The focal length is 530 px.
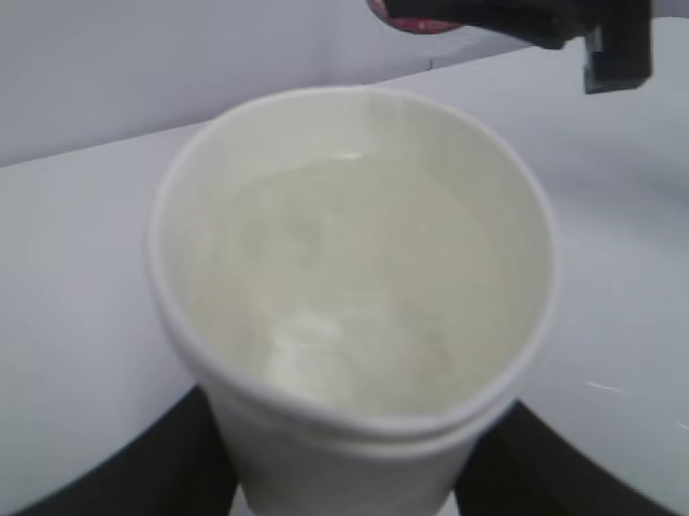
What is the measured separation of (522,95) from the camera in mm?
457

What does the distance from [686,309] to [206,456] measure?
0.259 metres

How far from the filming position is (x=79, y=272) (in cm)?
26.9

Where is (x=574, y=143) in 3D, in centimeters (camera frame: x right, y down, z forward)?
(17.2, -7.3, 39.9)

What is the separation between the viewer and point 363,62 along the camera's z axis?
0.448 meters

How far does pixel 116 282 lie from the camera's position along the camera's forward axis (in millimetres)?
264

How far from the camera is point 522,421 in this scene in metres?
0.090

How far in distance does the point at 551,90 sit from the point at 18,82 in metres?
0.409

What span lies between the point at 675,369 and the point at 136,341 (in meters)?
0.236

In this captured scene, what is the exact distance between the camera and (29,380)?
219 millimetres

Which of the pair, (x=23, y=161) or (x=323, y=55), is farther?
(x=323, y=55)

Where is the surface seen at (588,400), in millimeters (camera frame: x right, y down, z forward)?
(99, 65, 217)

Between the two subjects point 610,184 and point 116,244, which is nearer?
point 116,244

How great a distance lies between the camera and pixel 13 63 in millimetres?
319

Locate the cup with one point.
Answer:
(355, 313)

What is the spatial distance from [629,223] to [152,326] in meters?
0.274

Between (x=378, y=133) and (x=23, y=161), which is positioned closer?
(x=378, y=133)

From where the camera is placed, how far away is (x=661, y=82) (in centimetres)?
49.7
